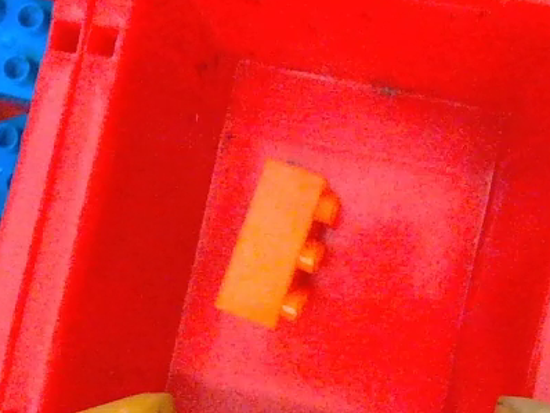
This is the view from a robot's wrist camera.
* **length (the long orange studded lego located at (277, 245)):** 5 centimetres.
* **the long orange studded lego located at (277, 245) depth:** 16 centimetres.
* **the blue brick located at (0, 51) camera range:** 17 centimetres.
